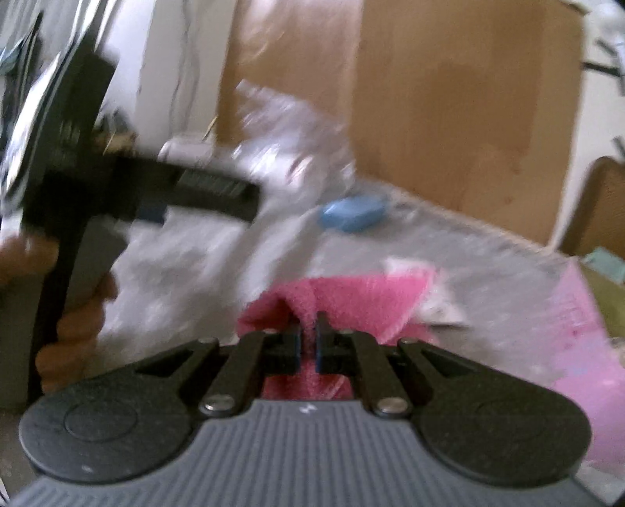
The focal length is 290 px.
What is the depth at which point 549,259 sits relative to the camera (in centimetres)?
36.1

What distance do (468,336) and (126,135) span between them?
73.9 centimetres

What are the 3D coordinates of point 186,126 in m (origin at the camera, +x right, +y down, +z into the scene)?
(-0.322, -0.337, 0.687)

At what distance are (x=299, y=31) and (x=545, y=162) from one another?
51.0cm

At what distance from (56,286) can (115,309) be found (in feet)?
0.253

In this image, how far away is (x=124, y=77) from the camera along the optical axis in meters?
0.569

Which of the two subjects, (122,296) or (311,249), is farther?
(311,249)

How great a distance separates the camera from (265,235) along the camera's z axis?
1.067 feet

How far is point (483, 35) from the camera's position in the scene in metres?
0.301

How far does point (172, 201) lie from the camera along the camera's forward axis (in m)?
0.137

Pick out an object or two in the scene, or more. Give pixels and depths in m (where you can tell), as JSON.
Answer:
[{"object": "grey flowered tablecloth", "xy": [469, 257], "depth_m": 0.394}, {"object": "fluffy pink cloth", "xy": [363, 300]}]

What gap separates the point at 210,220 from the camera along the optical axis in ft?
1.106

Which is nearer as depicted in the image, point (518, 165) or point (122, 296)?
point (122, 296)

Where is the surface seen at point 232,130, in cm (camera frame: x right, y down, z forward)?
(-17.3, -28.4, 62.5)

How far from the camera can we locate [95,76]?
0.092 m

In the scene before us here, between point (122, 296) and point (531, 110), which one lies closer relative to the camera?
point (122, 296)

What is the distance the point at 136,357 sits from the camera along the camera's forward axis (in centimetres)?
14.3

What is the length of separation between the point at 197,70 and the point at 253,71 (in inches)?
7.95
